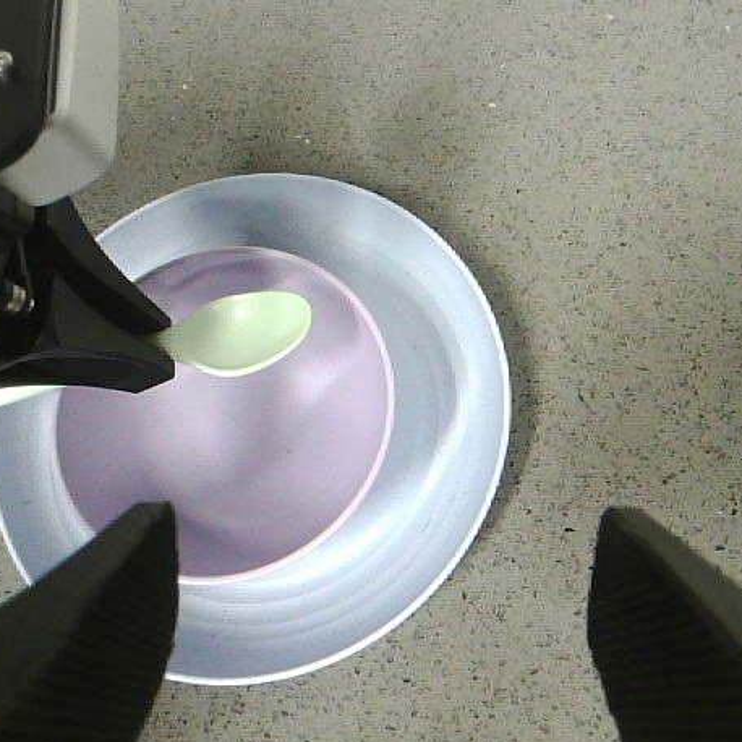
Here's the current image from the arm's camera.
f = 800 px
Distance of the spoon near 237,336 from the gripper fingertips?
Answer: 0.183 m.
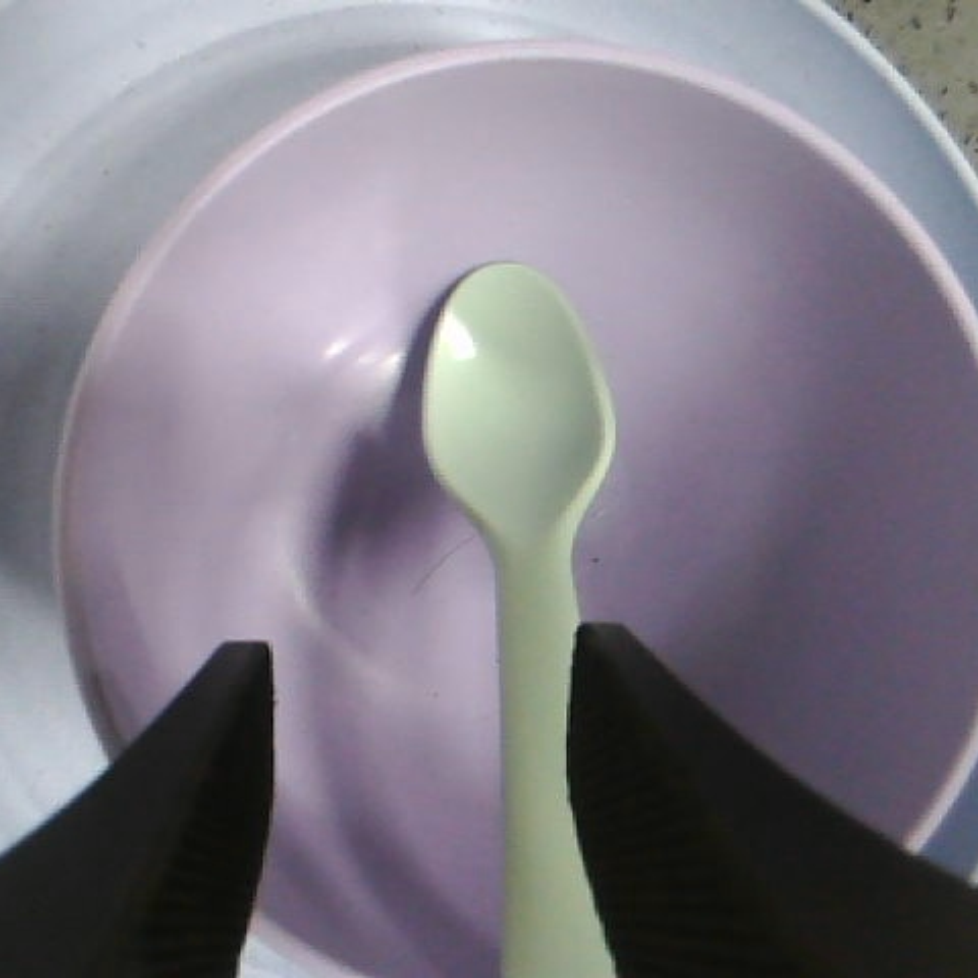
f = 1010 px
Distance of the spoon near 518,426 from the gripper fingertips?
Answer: 0.068 m.
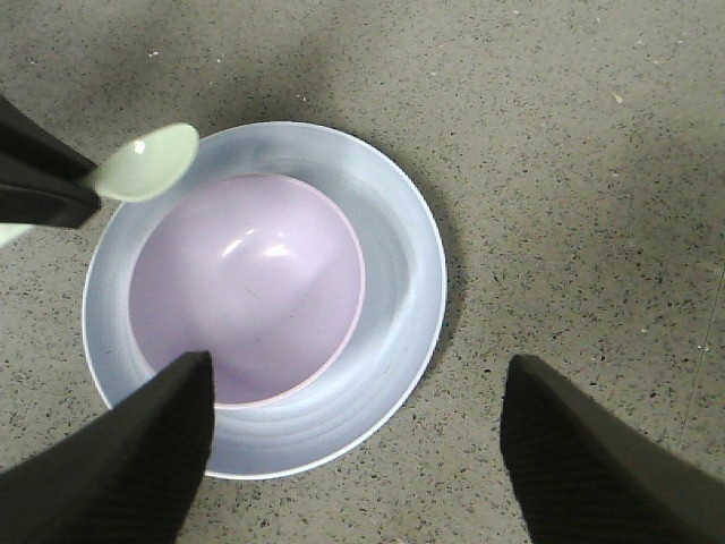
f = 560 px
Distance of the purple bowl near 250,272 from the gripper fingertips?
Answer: 0.243 m.
